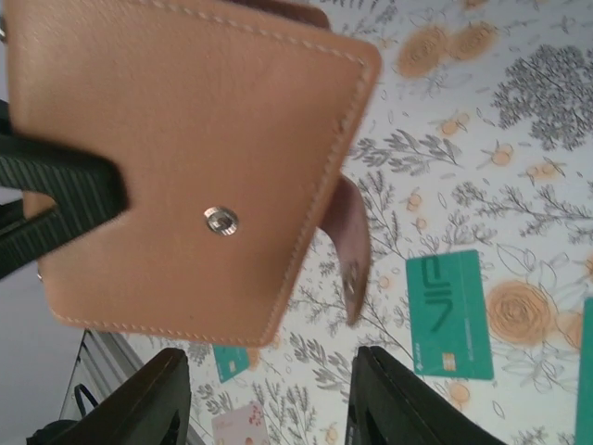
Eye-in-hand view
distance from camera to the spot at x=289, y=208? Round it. Depth: 10 centimeters.
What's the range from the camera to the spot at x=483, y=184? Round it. 29 centimeters or so.
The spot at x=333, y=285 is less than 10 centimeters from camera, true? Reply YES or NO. NO
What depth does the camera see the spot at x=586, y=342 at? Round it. About 23 centimeters from the camera.
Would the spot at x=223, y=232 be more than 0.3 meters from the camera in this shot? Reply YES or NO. NO
